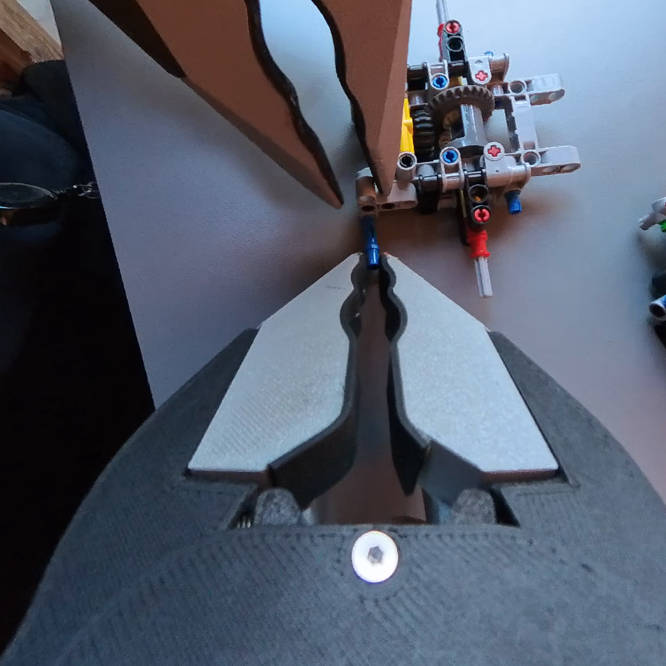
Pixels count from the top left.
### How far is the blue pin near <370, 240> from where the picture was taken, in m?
0.145 meters

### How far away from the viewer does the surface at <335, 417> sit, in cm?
7.5 centimeters

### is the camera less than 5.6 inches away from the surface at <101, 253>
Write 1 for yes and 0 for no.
0

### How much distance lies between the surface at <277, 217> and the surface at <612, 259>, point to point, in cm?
14.0 centimeters

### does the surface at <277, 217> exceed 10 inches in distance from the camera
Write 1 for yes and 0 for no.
0

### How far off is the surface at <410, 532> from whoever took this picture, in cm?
5.5 centimeters

